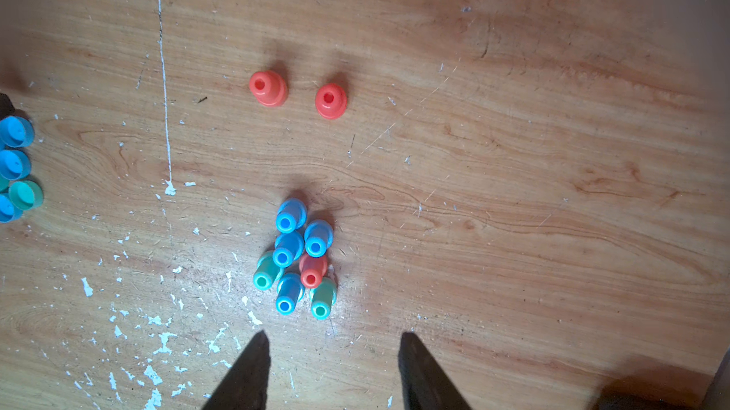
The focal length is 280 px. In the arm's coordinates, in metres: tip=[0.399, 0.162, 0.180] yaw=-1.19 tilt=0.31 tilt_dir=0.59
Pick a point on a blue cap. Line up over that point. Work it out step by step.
Blue cap: at (16, 131)
Where the gripper would land: (349, 222)
Offset right in the picture ≈ -0.310 m
Offset up in the picture ≈ 0.074 m
Picture right, in the arm's axes = (cos(yaw), sin(yaw)) = (cos(-1.19), sin(-1.19)) = (0.372, -0.928)
Picture up, in the arm's axes = (-sin(yaw), cos(yaw)) = (0.928, 0.372)
Move = offset right * picture right + offset up * picture up = -0.310 * (0.372, -0.928) + 0.074 * (0.928, 0.372) = (-0.047, 0.315) m
Goal = tip + move = (0.399, 0.162) + (-0.047, 0.315) = (0.352, 0.477) m
Length of the move = sqrt((-0.047)^2 + 0.315^2) = 0.318 m
Lined up to begin with (within 0.02 m)? 0.318 >= 0.02, so no
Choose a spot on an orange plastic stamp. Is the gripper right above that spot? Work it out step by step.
Orange plastic stamp: at (312, 264)
Where the gripper would land: (349, 222)
Offset right in the picture ≈ -0.031 m
Offset up in the picture ≈ -0.029 m
Picture right, in the arm's axes = (cos(yaw), sin(yaw)) = (cos(-1.19), sin(-1.19)) = (0.372, -0.928)
Picture up, in the arm's axes = (-sin(yaw), cos(yaw)) = (0.928, 0.372)
Move = offset right * picture right + offset up * picture up = -0.031 * (0.372, -0.928) + (-0.029) * (0.928, 0.372) = (-0.038, 0.018) m
Goal = tip + move = (0.399, 0.162) + (-0.038, 0.018) = (0.361, 0.180) m
Length of the move = sqrt((-0.038)^2 + 0.018^2) = 0.042 m
Lined up (within 0.02 m)? 0.042 >= 0.02, so no
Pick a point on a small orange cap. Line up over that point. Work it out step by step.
Small orange cap: at (268, 85)
Where the gripper would land: (349, 222)
Offset right in the picture ≈ -0.060 m
Offset up in the picture ≈ 0.106 m
Picture right, in the arm's axes = (cos(yaw), sin(yaw)) = (cos(-1.19), sin(-1.19)) = (0.372, -0.928)
Picture up, in the arm's axes = (-sin(yaw), cos(yaw)) = (0.928, 0.372)
Move = offset right * picture right + offset up * picture up = -0.060 * (0.372, -0.928) + 0.106 * (0.928, 0.372) = (0.076, 0.095) m
Goal = tip + move = (0.399, 0.162) + (0.076, 0.095) = (0.475, 0.257) m
Length of the move = sqrt(0.076^2 + 0.095^2) = 0.122 m
Lined up to begin with (within 0.02 m)? 0.122 >= 0.02, so no
